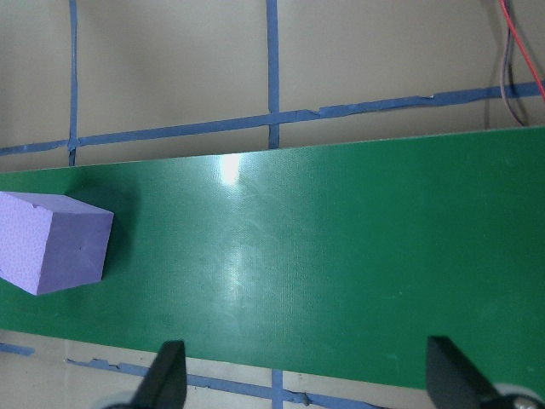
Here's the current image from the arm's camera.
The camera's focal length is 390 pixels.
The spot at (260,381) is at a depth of 34.8 centimetres.
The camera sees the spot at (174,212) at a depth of 30.4 centimetres.
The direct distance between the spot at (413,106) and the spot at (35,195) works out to 30.6 centimetres.
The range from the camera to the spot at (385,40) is 31.7 centimetres.
